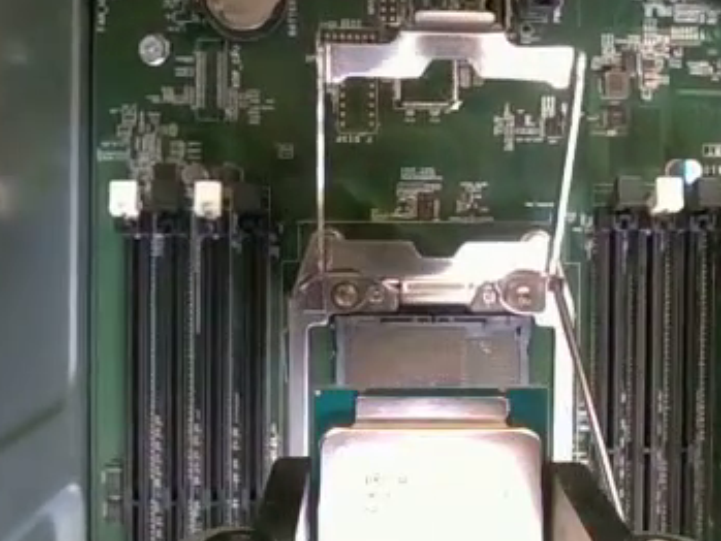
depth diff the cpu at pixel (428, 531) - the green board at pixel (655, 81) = -65mm
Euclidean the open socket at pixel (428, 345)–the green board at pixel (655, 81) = 94mm
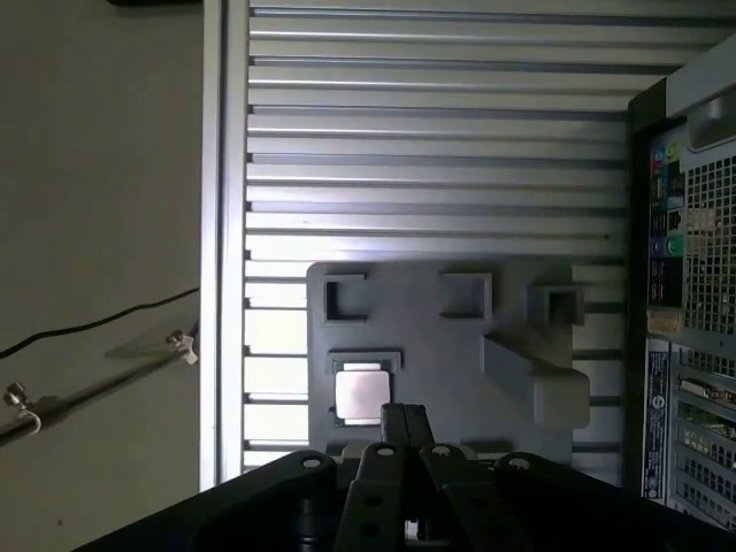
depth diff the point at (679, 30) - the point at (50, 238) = -818mm
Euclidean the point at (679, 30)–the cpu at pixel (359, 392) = 397mm
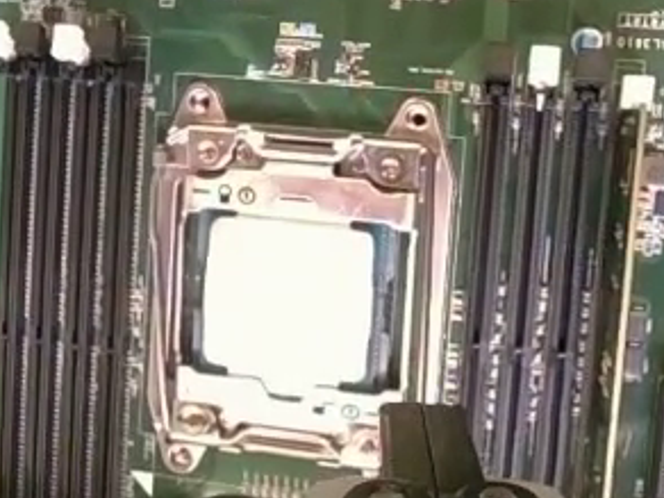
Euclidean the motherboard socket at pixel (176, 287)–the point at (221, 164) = 34mm
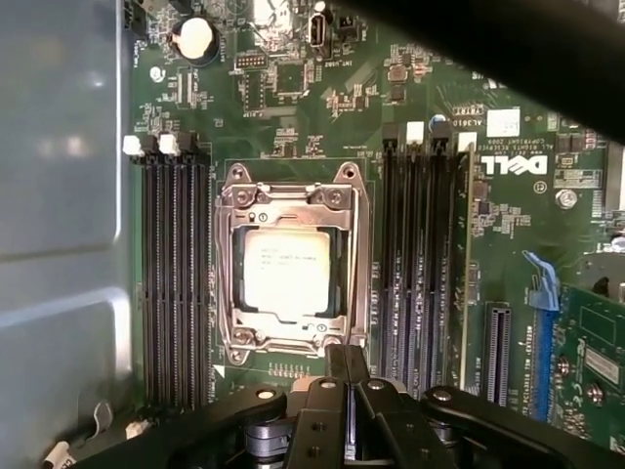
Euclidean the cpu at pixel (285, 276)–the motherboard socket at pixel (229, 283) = 30mm
